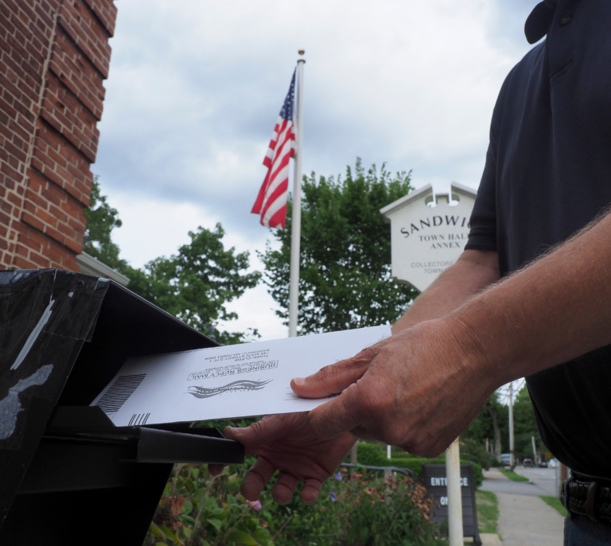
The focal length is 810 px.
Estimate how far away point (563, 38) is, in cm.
67.6
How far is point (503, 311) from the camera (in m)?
0.507
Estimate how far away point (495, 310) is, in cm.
51.0
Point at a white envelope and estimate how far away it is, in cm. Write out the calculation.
Position in the image: (227, 380)
Edges: (91, 403), (390, 334)
Size in the image = √((390 − 91)² + (403 − 334)²) = 307 px
Real size ≈ 20.0 cm
Distance from the camera = focal length × real size / size in the image = 810 × 20.0 / 307 = 52.8 cm
